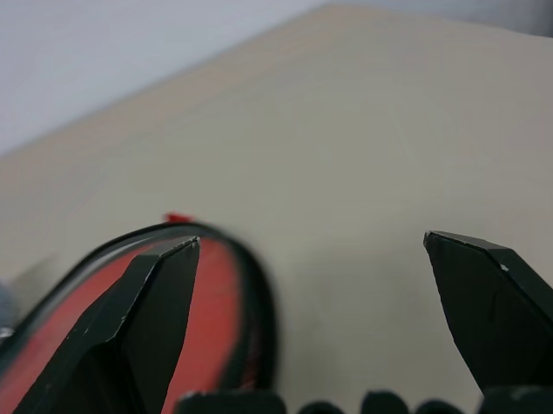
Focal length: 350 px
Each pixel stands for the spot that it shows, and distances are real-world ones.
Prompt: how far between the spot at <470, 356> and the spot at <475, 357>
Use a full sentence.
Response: The 3D distance between the spot at <470, 356> and the spot at <475, 357> comes to 0.2 cm.

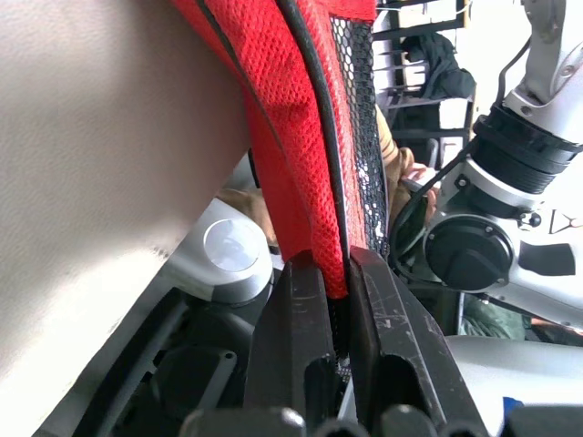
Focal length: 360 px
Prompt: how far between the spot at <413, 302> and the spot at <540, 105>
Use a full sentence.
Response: The 3D distance between the spot at <413, 302> and the spot at <540, 105> comes to 22.2 cm.

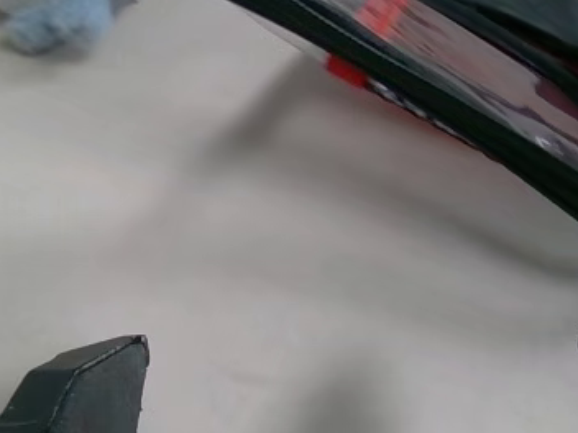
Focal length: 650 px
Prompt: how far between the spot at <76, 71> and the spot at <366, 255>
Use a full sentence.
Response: The 3D distance between the spot at <76, 71> and the spot at <366, 255> comes to 10.2 cm.

